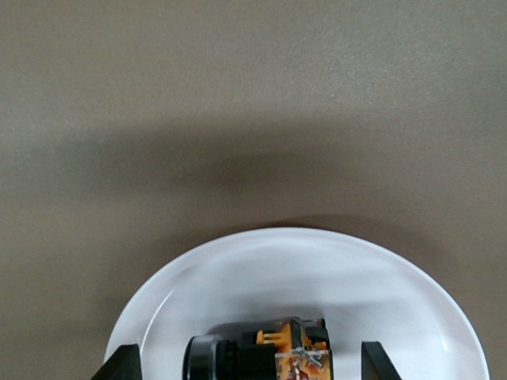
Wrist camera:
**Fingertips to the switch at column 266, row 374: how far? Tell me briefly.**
12 mm away.

